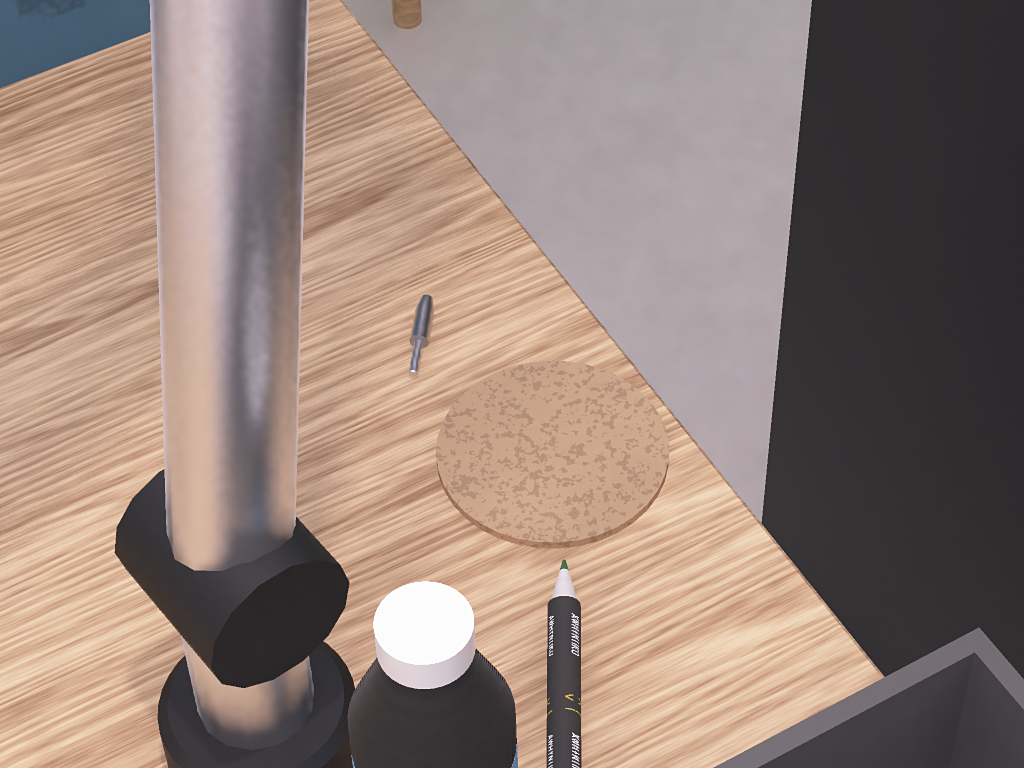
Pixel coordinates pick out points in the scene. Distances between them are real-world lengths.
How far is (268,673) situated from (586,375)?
24.8 centimetres

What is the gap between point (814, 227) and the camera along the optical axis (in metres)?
1.52

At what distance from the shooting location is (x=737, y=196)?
6.993 ft

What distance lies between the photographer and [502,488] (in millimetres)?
955

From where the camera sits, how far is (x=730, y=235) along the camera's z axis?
6.892 ft

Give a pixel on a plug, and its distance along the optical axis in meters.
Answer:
(420, 331), 1.004 meters

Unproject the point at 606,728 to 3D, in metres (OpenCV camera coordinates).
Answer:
(0.035, 0.127, 0.887)

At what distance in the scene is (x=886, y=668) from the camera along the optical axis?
169.7cm

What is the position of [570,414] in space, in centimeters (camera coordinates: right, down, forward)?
(2.4, 1.2, 97.9)

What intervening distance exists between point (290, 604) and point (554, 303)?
0.28m

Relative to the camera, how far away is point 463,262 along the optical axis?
3.413ft

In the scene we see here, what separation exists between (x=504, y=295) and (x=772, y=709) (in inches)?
9.11

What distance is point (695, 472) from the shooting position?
0.96 meters

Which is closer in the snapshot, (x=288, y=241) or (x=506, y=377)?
(x=288, y=241)

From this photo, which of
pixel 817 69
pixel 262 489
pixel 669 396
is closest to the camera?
pixel 262 489

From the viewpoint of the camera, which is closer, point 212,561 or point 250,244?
point 250,244

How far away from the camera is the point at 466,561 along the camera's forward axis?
937 millimetres

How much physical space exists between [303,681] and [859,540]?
874 mm
